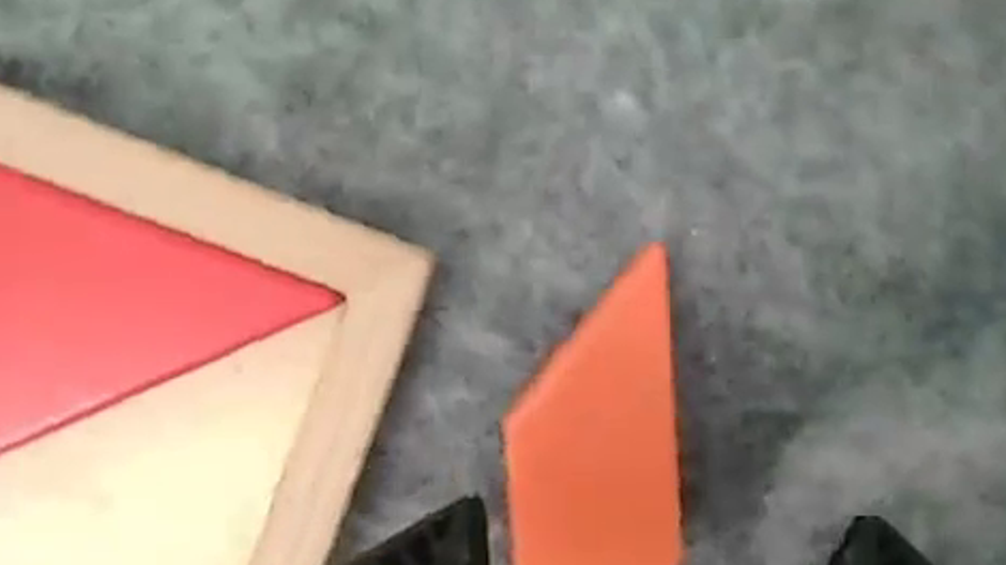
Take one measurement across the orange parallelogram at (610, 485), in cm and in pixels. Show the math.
Actual size ≈ 2.6 cm
Endpoints: (505, 491), (678, 482)
Size in the image = √((678 − 505)² + (491 − 482)²) = 173 px
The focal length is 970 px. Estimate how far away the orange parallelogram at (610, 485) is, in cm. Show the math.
Distance from the camera = focal length × actual size ÷ size in the image = 970 × 2.6 ÷ 173 = 14.6 cm
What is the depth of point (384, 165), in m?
0.14
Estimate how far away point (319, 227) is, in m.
0.14
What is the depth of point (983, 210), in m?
0.15
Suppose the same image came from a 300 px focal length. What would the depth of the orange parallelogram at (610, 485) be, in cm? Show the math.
Distance from the camera = focal length × actual size ÷ size in the image = 300 × 2.6 ÷ 173 = 4.5 cm
